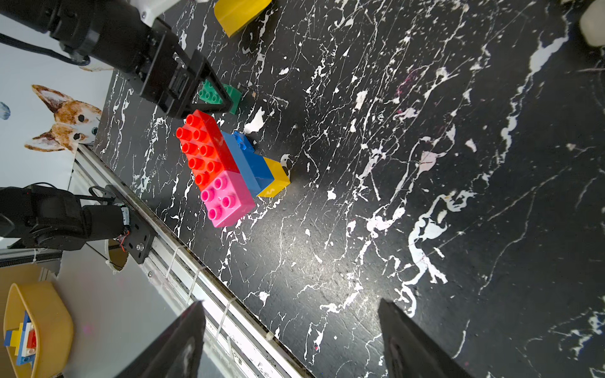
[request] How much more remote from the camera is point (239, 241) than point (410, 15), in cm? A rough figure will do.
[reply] 9 centimetres
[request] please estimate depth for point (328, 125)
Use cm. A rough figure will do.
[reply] 25 centimetres
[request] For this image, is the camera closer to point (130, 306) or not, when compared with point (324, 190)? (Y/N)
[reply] N
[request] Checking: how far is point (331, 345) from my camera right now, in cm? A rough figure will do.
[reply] 24 centimetres
